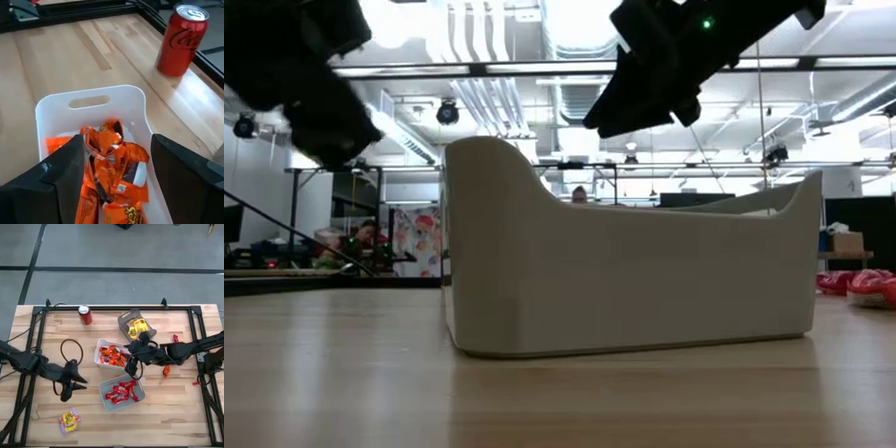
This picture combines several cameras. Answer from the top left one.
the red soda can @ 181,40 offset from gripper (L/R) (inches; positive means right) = +4.8
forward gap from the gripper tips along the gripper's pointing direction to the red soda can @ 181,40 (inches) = 10.7
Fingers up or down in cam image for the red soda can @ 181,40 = up
